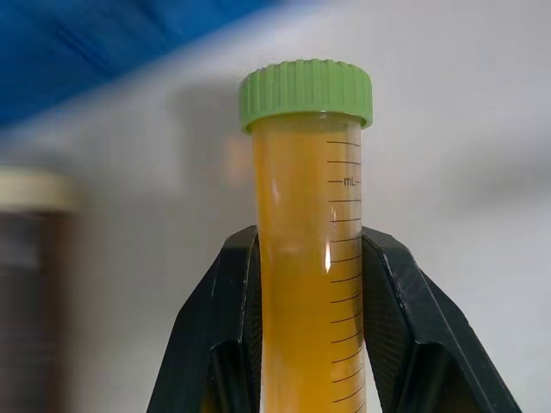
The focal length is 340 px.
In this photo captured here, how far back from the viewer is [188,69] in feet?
0.46

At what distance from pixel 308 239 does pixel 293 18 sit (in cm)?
10.2

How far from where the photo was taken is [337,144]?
80 millimetres

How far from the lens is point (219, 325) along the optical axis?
6.1 cm

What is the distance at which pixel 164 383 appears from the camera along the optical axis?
54mm

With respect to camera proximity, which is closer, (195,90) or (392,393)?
(392,393)

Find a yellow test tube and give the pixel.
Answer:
(305, 259)

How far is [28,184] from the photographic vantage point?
121 millimetres

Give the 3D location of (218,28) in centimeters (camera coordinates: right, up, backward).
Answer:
(-2.2, 7.0, -13.3)

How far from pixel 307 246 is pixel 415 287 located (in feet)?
0.08

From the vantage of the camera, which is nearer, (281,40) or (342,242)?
(342,242)

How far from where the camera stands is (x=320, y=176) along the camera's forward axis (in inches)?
3.12

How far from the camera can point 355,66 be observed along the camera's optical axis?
0.08 m

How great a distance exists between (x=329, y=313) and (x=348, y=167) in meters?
0.04

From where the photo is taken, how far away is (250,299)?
0.232 feet

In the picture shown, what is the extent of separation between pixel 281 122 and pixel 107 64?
3.48 inches

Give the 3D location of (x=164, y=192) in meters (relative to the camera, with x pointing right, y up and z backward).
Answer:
(-0.044, 0.006, -0.137)
